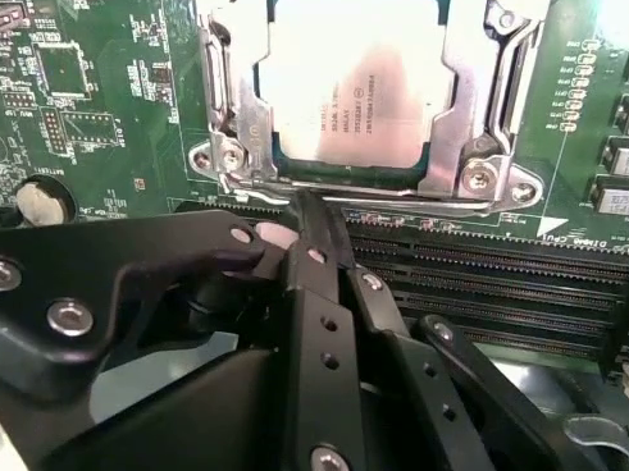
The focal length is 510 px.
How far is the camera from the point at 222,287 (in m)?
0.11

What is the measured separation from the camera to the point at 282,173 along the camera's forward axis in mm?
150

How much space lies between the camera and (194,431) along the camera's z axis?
6.5 centimetres

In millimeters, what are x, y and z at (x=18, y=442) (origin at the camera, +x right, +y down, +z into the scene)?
(-36, 25, 58)

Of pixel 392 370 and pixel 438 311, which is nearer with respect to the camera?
pixel 392 370

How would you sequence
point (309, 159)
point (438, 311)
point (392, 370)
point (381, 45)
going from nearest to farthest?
point (392, 370)
point (381, 45)
point (309, 159)
point (438, 311)

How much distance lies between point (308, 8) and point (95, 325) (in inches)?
3.63

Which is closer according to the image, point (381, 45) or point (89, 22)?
point (381, 45)

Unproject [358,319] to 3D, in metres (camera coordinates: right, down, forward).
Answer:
(0.009, 0.019, 0.112)

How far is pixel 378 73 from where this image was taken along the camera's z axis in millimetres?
128

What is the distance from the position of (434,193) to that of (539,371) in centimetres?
7.8

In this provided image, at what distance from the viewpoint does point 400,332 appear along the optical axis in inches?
4.38

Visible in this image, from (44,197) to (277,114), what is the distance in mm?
97

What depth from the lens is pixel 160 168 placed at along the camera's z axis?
166 millimetres

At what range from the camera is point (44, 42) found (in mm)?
152

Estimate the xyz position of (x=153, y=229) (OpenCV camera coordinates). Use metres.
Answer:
(-0.031, -0.001, 0.096)

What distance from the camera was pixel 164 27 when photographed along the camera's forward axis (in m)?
0.14

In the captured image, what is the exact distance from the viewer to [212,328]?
108 mm

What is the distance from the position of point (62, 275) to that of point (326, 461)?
46 millimetres

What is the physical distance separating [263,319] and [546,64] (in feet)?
0.29

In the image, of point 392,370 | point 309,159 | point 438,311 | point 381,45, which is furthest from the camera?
point 438,311

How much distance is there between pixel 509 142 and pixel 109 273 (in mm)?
103

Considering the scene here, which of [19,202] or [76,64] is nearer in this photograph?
[76,64]
